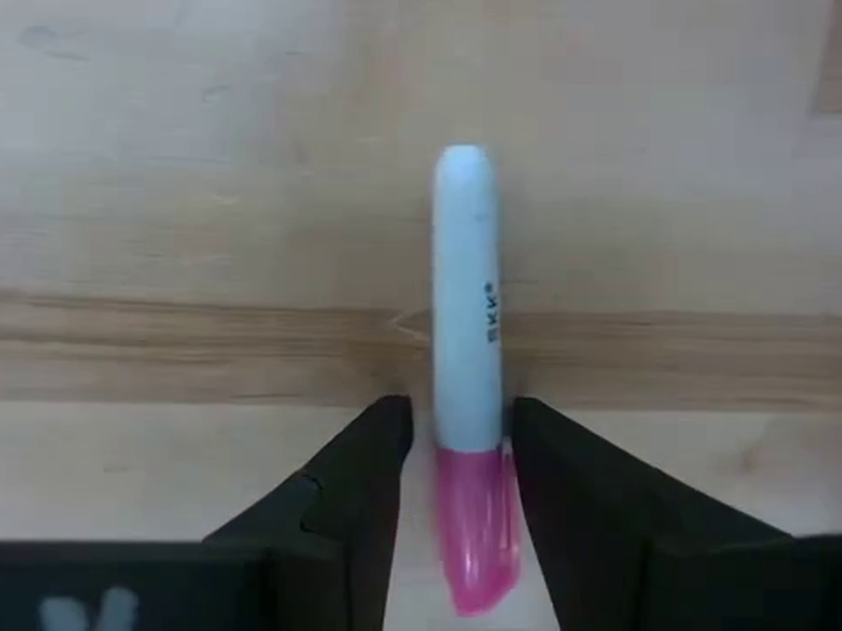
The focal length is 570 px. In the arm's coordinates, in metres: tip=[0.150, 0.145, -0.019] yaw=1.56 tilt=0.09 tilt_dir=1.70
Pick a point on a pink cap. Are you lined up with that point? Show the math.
Pink cap: at (476, 530)
Going straight down, the gripper lands at: (455, 415)
Gap right in the image: about 0.002 m
Gap up in the image: about -0.018 m
Image right, in the arm's axes = (cos(yaw), sin(yaw)) = (cos(1.56), sin(1.56)) = (0.011, 1.000)
Image up, in the arm's axes = (-sin(yaw), cos(yaw)) = (-1.000, 0.011)
Move = gap right * image right + gap up * image up = 0.002 * (0.011, 1.000) + (-0.018) * (-1.000, 0.011) = (0.018, 0.002) m
New position = tip + move = (0.150, 0.145) + (0.018, 0.002) = (0.168, 0.147) m
Distance to move = sqrt(0.018^2 + 0.002^2) = 0.018 m
Lined up (within 0.02 m)? 0.018 < 0.02, so yes
